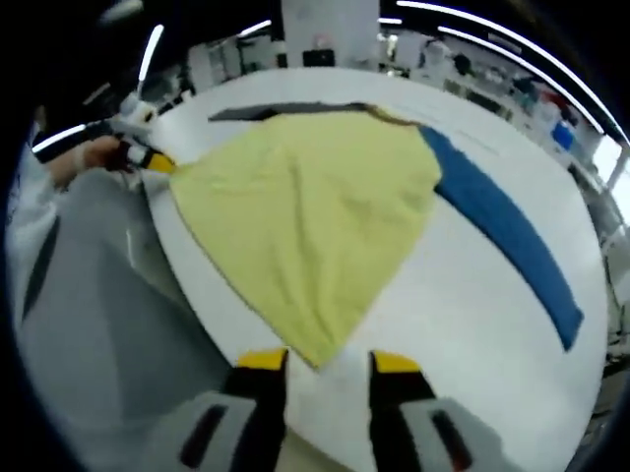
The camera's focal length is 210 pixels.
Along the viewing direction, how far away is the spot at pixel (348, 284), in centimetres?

Measured from the camera, the spot at pixel (348, 284) is 16.1cm away.

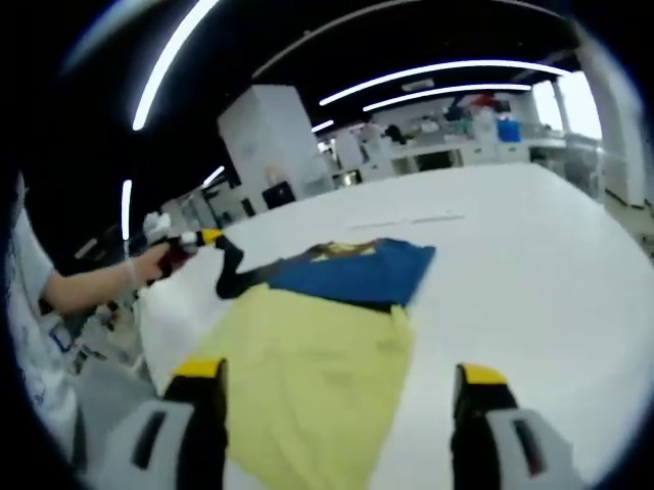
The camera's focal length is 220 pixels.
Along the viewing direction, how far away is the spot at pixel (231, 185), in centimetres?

Measured from the camera, the spot at pixel (231, 185) is 317.3cm away.

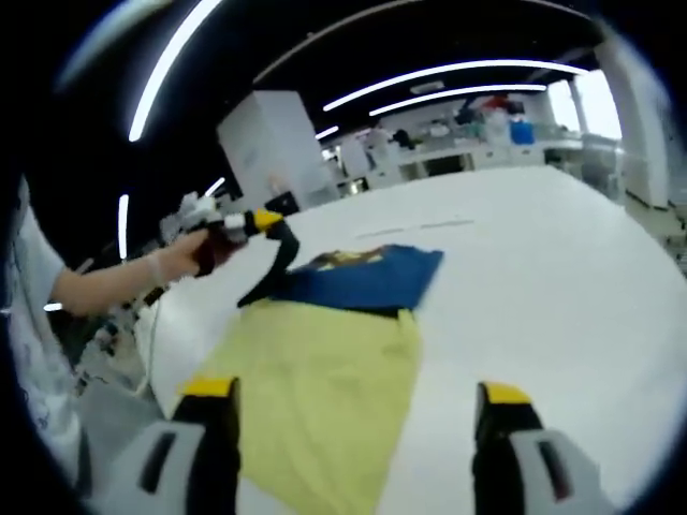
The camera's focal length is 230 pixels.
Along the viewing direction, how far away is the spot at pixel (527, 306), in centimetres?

Measured from the camera, the spot at pixel (527, 306) is 18.9cm away.

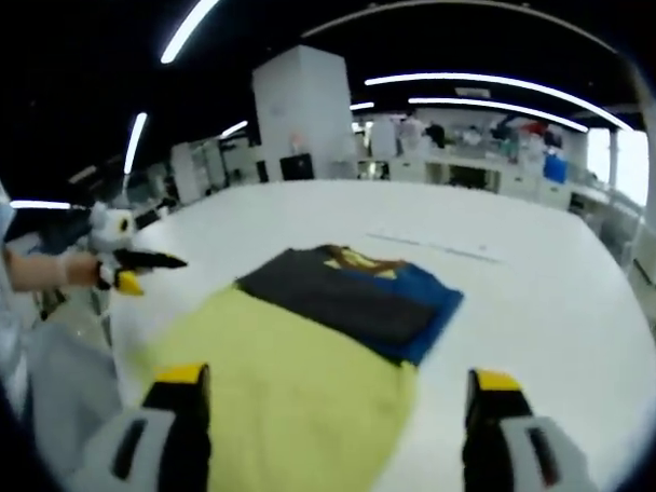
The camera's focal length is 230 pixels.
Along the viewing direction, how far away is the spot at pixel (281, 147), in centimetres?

Measured from the camera, the spot at pixel (281, 147) is 290.6cm away.

